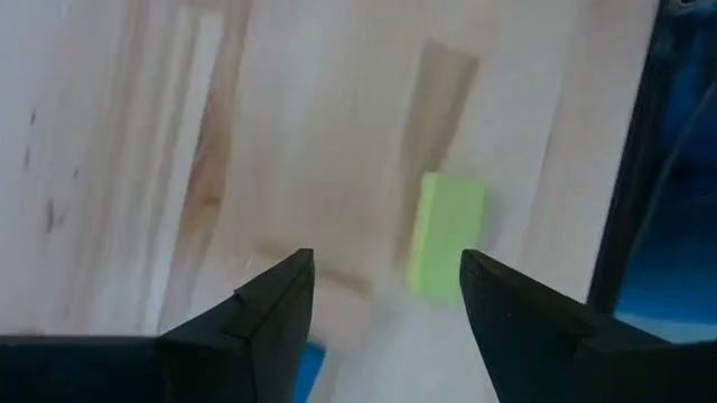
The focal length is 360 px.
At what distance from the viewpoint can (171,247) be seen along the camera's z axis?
166mm

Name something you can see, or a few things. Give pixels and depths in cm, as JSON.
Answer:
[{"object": "light green block", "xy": [447, 234], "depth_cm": 19.3}]

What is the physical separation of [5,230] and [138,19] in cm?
10.6

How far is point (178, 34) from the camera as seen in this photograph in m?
0.16

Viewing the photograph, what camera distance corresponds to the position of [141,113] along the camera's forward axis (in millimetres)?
159

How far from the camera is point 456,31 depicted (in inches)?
7.32

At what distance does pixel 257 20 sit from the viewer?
0.17 metres

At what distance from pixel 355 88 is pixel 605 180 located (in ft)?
0.51

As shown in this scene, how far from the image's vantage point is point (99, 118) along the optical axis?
156 millimetres

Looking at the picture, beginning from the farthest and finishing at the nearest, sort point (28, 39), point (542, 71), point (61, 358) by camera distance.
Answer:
point (542, 71), point (28, 39), point (61, 358)

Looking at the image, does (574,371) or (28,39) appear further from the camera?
(28,39)

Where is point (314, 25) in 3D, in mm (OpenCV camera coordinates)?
(-22, -85, 172)

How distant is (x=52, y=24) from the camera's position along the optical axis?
150 mm

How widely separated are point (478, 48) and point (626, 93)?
0.10 m

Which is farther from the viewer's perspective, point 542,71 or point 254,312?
point 542,71

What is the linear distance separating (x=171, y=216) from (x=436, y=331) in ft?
0.48

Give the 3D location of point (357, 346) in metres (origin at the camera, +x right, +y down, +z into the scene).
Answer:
(-0.002, 0.073, 0.188)

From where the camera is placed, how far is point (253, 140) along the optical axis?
17.0cm
